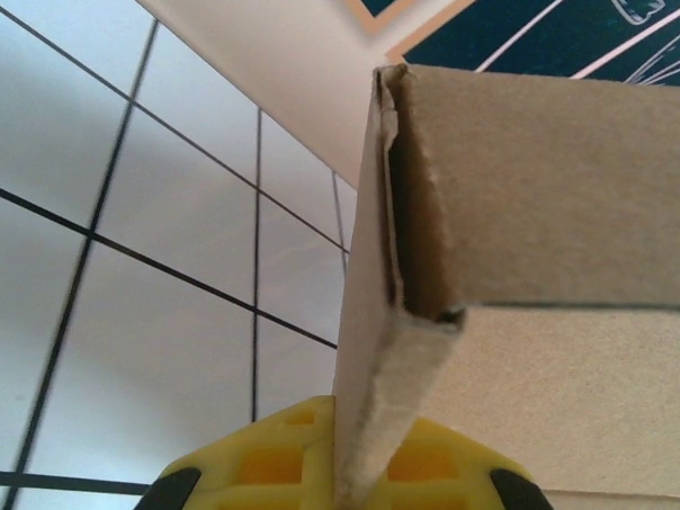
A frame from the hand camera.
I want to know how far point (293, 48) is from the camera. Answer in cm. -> 37.7
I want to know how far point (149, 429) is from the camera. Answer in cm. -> 17.8
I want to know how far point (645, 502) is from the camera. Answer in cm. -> 15.3
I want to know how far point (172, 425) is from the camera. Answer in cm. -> 18.7
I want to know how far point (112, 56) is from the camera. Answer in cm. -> 25.8
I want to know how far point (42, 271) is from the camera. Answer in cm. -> 17.1
